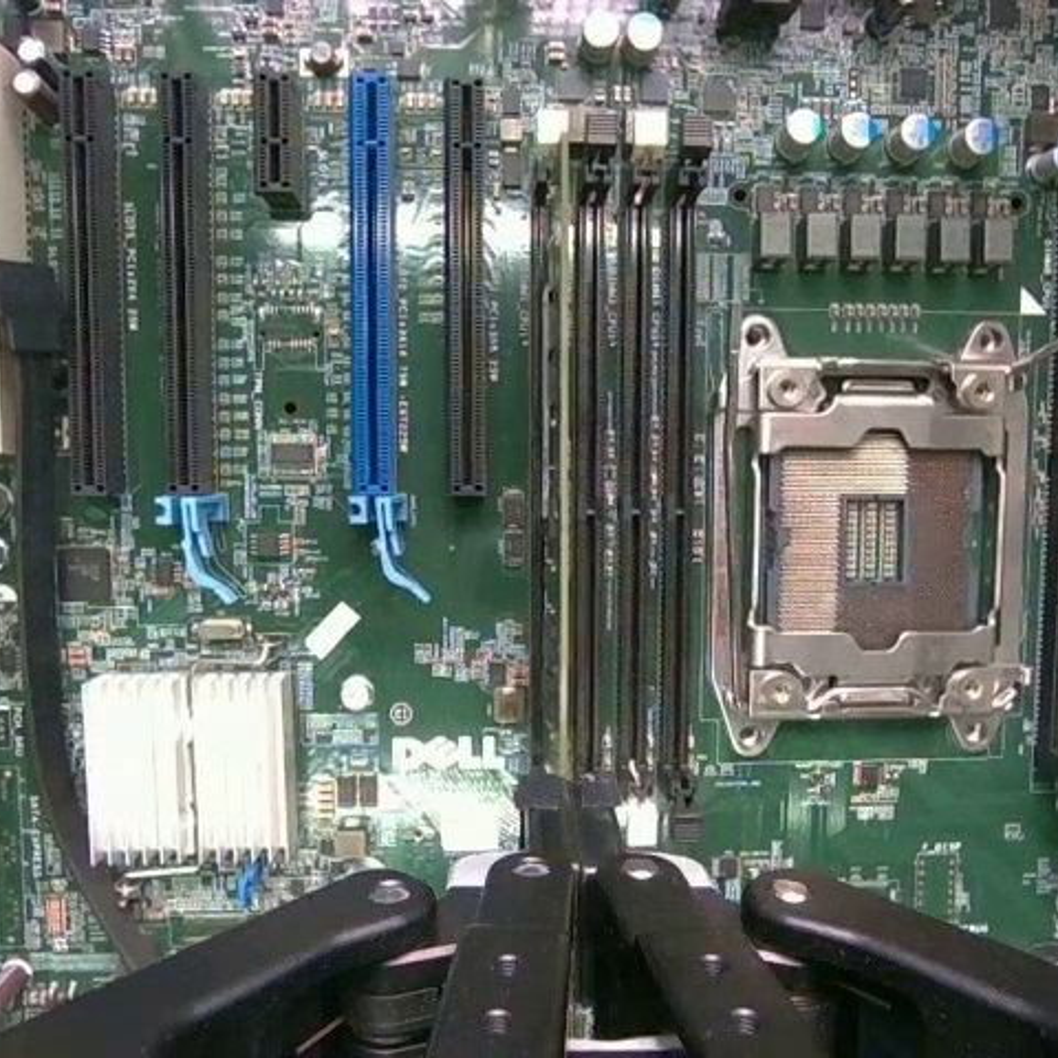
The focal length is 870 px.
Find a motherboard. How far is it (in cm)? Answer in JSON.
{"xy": [556, 395], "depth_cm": 20.0}
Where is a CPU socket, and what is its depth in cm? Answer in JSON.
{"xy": [869, 479], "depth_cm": 20.3}
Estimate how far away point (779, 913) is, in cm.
9.8
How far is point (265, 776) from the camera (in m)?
0.195
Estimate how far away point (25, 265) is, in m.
0.174
